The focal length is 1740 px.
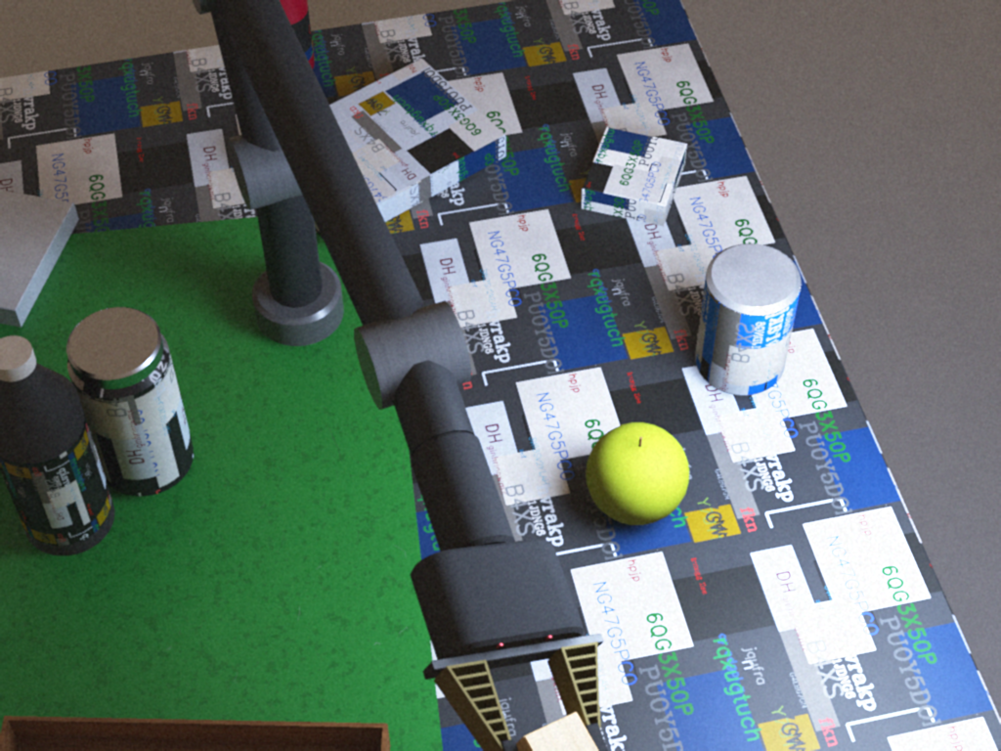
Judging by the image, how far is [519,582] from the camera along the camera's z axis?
105.0 cm

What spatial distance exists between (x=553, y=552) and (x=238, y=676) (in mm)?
310

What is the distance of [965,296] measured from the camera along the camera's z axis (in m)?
2.534

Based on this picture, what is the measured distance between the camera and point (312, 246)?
4.570 feet

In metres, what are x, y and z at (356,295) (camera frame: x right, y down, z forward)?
(-0.095, -0.052, 1.141)

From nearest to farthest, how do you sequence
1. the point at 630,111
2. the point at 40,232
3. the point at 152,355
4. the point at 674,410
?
the point at 152,355 < the point at 674,410 < the point at 40,232 < the point at 630,111

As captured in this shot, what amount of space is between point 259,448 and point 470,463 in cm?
35.4

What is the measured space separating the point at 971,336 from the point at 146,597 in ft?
5.013

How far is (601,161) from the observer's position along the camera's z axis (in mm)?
1550

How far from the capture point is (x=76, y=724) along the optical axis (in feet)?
3.954

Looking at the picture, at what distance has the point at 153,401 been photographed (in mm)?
1275

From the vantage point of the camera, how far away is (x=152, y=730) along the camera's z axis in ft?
3.972

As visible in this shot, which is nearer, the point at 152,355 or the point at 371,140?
the point at 152,355

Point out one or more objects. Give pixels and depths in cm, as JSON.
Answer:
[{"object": "jar", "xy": [130, 400], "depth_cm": 125.9}, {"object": "box", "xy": [633, 176], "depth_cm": 153.8}]

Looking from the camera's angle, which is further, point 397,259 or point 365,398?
point 365,398

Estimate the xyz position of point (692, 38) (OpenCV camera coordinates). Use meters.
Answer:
(0.187, -0.328, 1.692)

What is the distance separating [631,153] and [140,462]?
52.9cm

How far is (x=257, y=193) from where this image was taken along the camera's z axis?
130.8 centimetres
